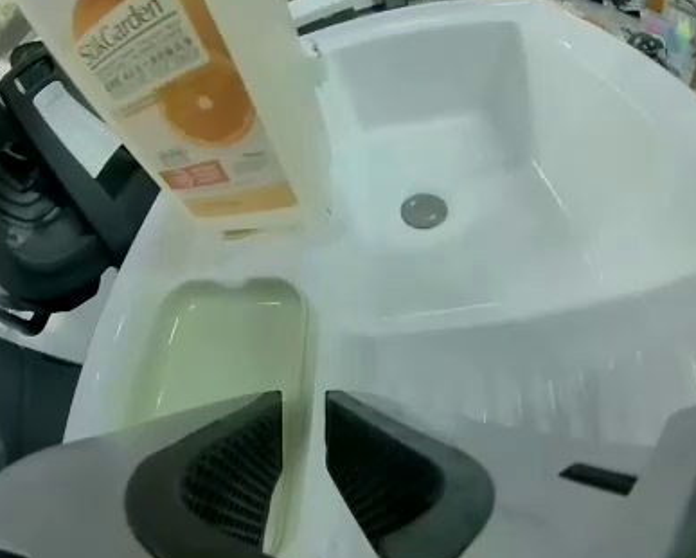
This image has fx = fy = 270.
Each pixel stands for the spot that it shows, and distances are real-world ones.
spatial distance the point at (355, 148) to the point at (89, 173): 42.2 centimeters
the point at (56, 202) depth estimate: 28.1 centimeters
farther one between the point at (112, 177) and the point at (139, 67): the point at (112, 177)
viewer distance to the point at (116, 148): 32.3 centimeters
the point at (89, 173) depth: 28.3 centimeters
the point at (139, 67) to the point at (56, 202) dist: 44.1 centimeters
